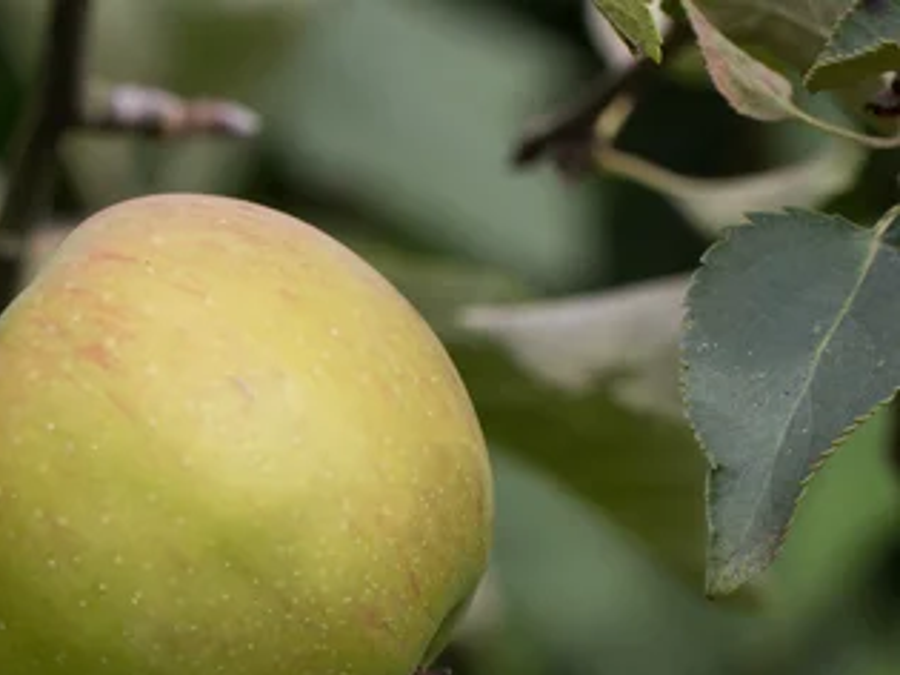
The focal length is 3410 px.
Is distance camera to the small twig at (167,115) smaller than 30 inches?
yes
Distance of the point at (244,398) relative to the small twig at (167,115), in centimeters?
~16.3 centimeters
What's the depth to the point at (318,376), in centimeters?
~36.4 centimeters
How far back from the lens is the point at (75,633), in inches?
~14.2 inches
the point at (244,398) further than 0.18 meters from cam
yes
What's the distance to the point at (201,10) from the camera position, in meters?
~0.662 meters
